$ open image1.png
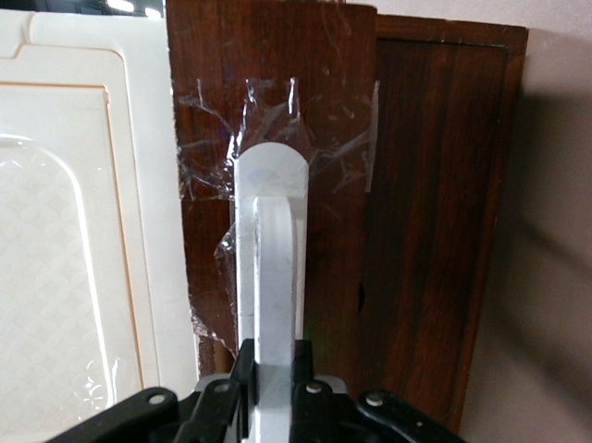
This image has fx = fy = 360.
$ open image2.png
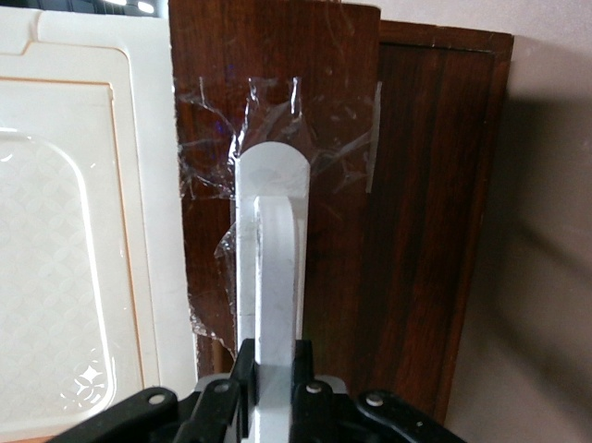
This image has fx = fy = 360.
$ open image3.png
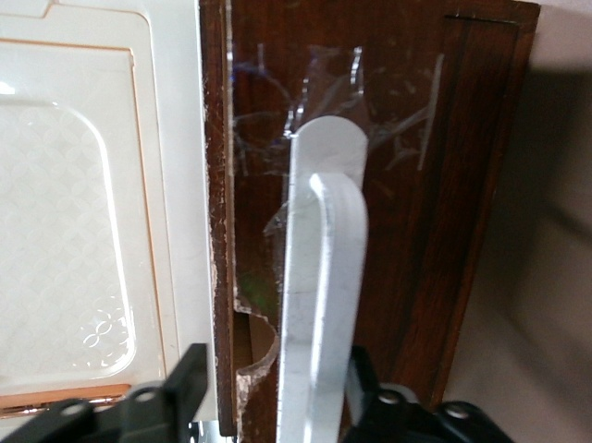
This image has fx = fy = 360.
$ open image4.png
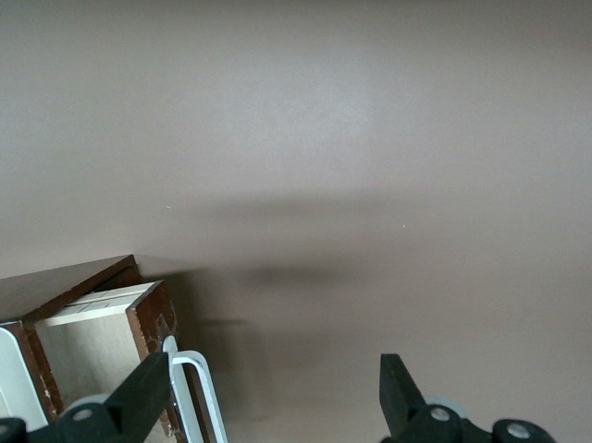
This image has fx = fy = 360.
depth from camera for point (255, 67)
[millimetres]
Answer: 458 mm.
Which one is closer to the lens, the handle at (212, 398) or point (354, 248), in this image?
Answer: The handle at (212, 398).
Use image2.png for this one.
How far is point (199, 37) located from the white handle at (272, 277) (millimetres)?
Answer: 98 mm.
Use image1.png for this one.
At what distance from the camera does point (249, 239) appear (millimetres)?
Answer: 149 mm.
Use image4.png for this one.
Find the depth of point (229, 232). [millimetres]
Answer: 508 mm.
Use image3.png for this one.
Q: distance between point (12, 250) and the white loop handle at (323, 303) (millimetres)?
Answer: 253 mm.
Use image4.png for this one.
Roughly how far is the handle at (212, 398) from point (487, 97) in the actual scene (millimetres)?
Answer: 498 mm.
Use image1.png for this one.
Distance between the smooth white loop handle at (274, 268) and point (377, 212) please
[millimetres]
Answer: 126 mm.
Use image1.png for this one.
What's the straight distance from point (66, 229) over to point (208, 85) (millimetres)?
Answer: 154 mm.
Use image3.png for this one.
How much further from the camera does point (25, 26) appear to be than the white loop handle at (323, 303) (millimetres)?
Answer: 88 mm.
